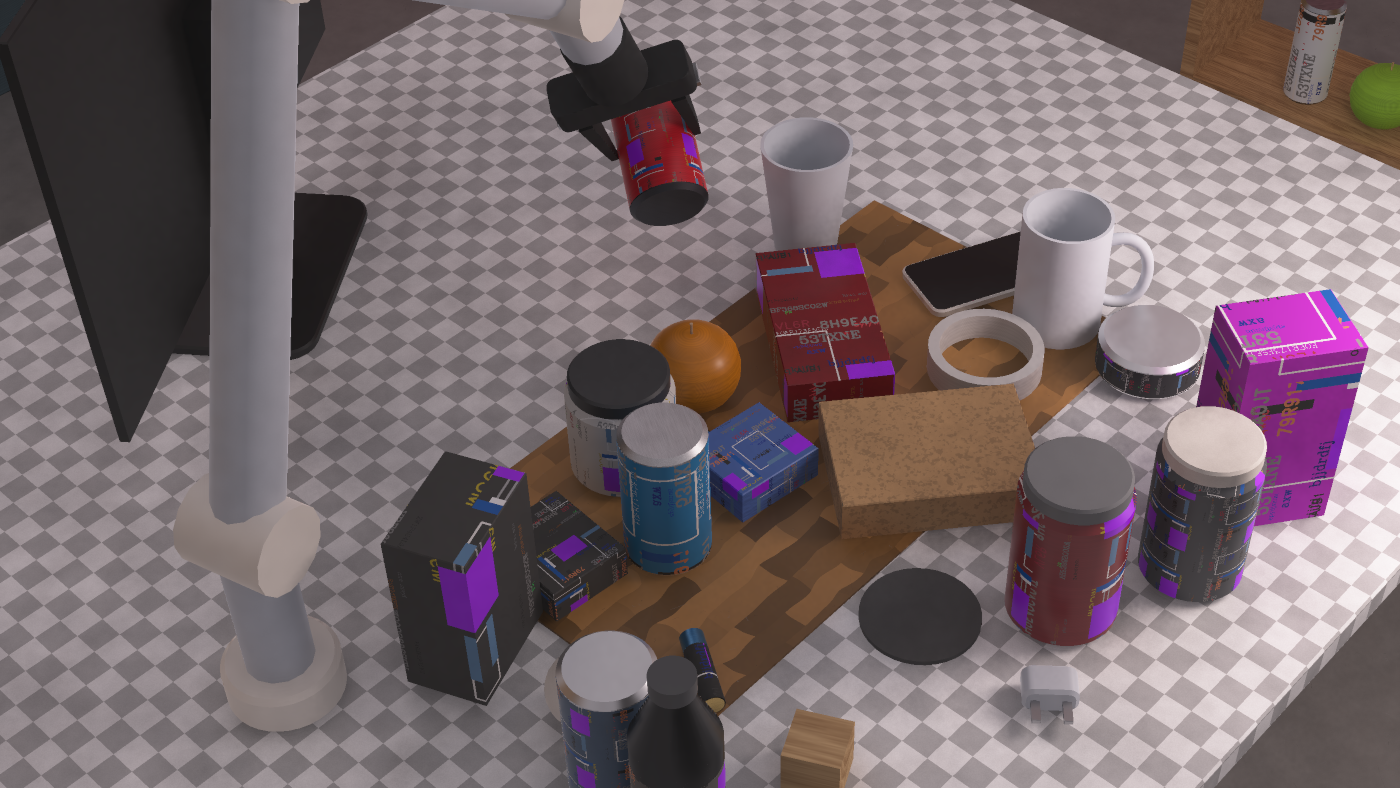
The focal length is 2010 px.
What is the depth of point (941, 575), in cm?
148.6
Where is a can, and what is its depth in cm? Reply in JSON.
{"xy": [601, 705], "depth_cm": 125.9}
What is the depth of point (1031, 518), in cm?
136.7
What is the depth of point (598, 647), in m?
1.291
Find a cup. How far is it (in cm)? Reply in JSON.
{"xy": [806, 193], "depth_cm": 169.6}
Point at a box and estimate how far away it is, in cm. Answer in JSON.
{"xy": [821, 328], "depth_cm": 163.3}
